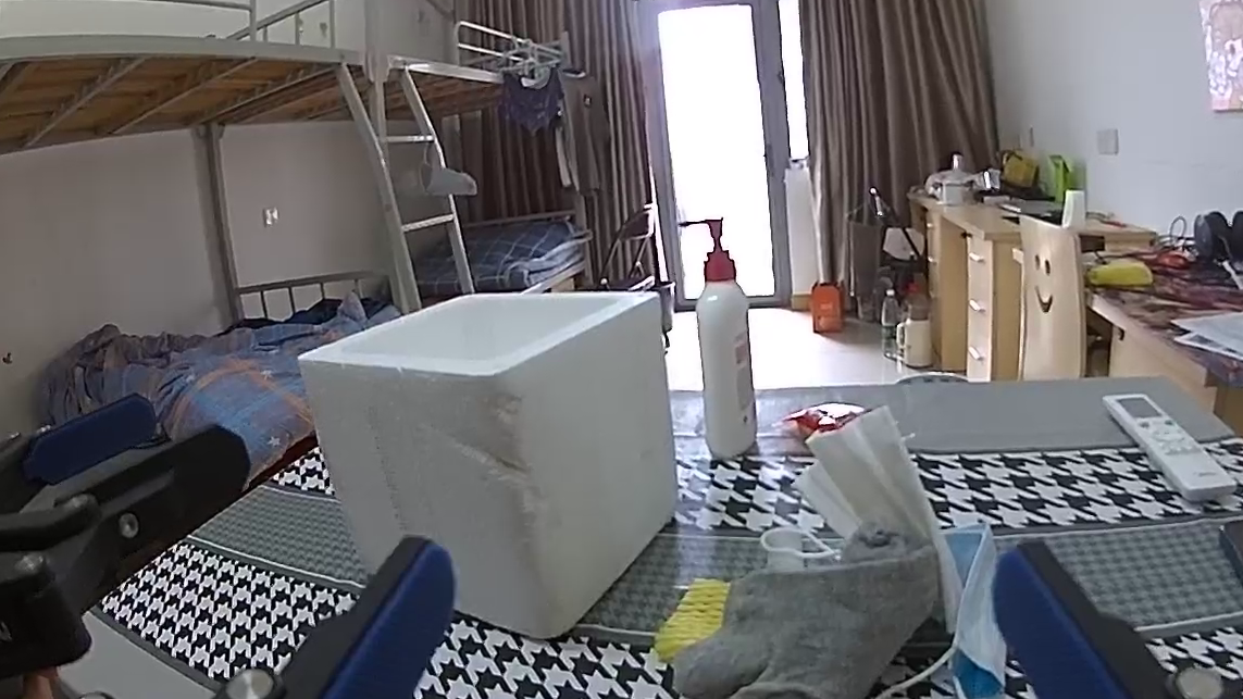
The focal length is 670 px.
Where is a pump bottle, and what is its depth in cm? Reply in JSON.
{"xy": [726, 354], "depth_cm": 53.6}
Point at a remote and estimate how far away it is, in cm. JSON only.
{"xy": [1168, 446], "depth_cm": 44.5}
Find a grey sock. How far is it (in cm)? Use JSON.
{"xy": [809, 643], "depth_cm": 28.5}
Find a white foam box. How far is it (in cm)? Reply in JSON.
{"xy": [502, 457], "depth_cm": 31.1}
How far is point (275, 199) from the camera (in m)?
2.563
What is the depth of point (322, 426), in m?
0.364
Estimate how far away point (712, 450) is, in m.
0.565
